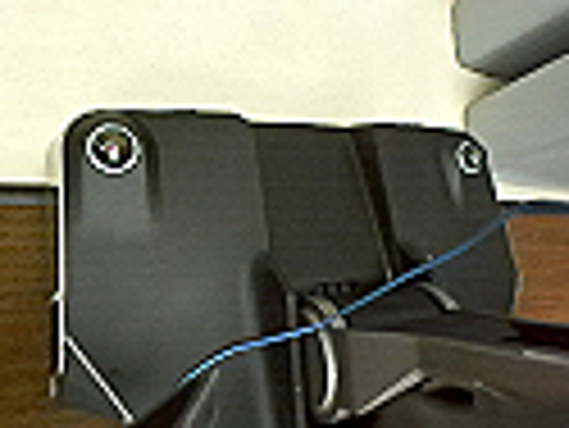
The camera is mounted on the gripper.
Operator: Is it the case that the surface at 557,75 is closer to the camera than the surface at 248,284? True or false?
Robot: False.
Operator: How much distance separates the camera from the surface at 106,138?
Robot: About 17.4 in.
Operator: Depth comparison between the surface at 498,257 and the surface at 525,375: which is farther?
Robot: The surface at 498,257.
